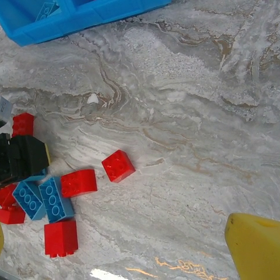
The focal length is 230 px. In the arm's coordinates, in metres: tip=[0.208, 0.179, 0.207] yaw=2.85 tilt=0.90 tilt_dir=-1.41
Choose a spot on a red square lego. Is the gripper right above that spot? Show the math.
Red square lego: pixel (118, 166)
Spot straight below the gripper: (197, 220)
Offset right in the image ≈ -0.084 m
Offset up in the image ≈ 0.069 m
Image right, in the arm's axes = (cos(yaw), sin(yaw)) = (cos(2.85), sin(2.85)) = (-0.958, 0.287)
Image up, in the arm's axes = (-sin(yaw), cos(yaw)) = (-0.287, -0.958)
Move = offset right · image right + offset up · image up = -0.084 · (-0.958, 0.287) + 0.069 · (-0.287, -0.958) = (0.061, -0.090) m
Goal = tip + move = (0.208, 0.179) + (0.061, -0.090) = (0.269, 0.089) m
Length of the move = √(0.061² + (-0.090)²) = 0.109 m
Lined up (within 0.02 m)? 0.109 ≥ 0.02, so no
